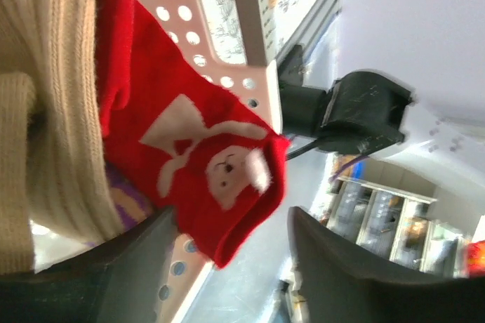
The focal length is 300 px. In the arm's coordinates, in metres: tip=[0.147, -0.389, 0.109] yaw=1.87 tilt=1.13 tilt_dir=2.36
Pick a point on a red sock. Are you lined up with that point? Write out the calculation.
Red sock: pixel (192, 147)
Spot straight below the gripper: (140, 182)
Gap right in the picture ≈ 0.027 m
Gap up in the picture ≈ 0.017 m
Picture right, in the arm's axes = (cos(yaw), sin(yaw)) = (cos(1.87), sin(1.87)) = (-0.295, 0.956)
Picture up, in the arm's axes = (-sin(yaw), cos(yaw)) = (-0.956, -0.295)
Move = gap right * picture right + gap up * picture up = 0.027 * (-0.295, 0.956) + 0.017 * (-0.956, -0.295) = (-0.024, 0.021) m
Target = tip + move = (0.147, -0.389) + (-0.024, 0.021) = (0.123, -0.368) m
Length of the move = sqrt((-0.024)^2 + 0.021^2) = 0.032 m
Lined up (within 0.02 m)? 0.032 >= 0.02, so no
